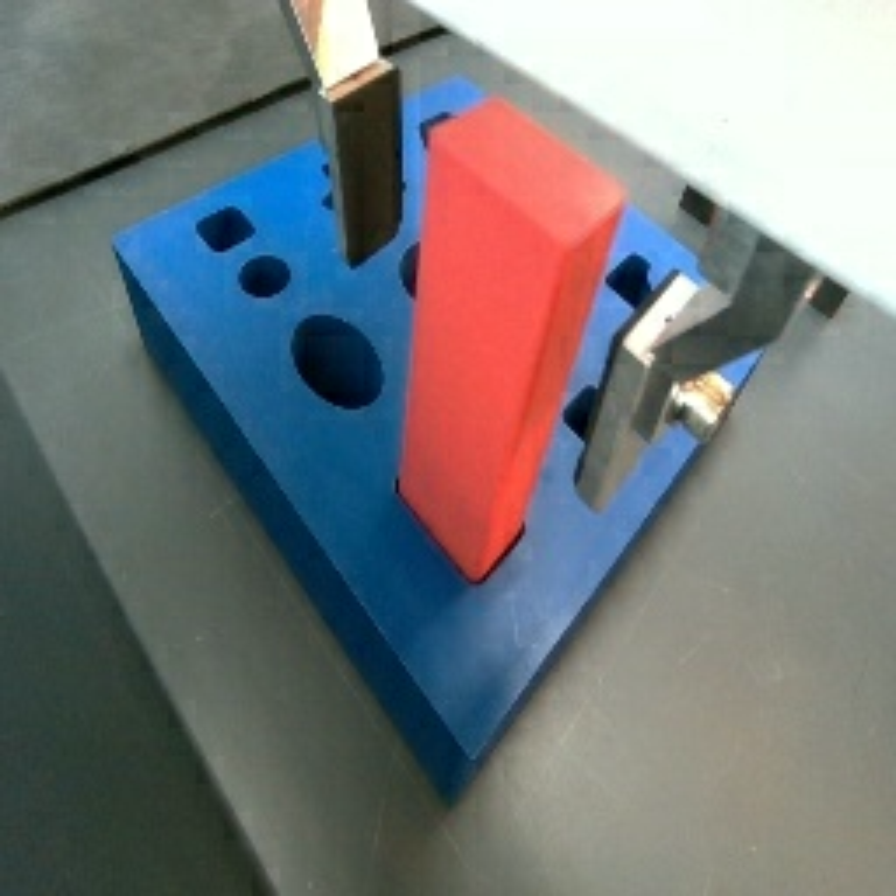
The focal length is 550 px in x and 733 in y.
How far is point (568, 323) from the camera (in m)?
0.132
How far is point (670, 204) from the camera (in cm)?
40.6
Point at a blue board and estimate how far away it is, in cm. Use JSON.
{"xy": [222, 281], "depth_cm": 24.1}
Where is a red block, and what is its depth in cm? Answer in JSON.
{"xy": [519, 225], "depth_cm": 11.9}
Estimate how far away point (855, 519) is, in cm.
28.2
